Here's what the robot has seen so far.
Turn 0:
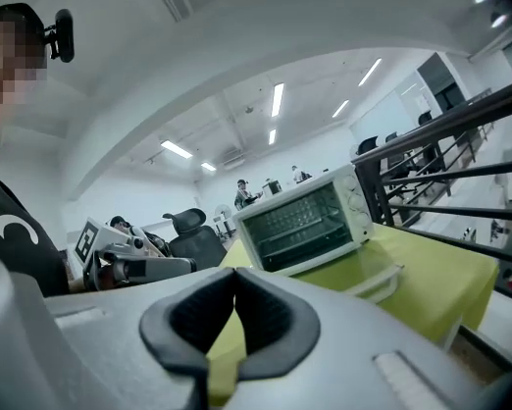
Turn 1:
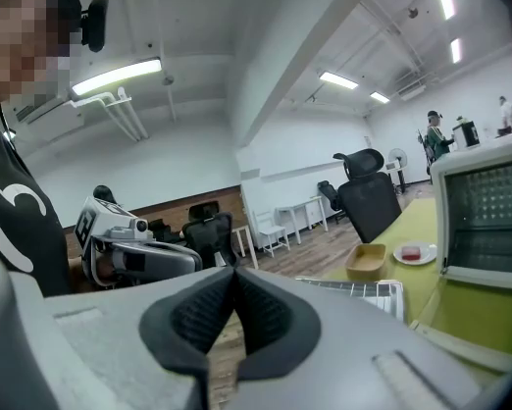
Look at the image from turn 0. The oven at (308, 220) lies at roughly 497 millimeters from the camera.
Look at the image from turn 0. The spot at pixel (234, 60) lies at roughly 977 millimeters from the camera.
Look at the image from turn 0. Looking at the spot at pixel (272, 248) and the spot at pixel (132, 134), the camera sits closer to the spot at pixel (272, 248).
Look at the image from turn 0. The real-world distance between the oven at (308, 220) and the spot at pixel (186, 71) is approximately 1631 millimeters.
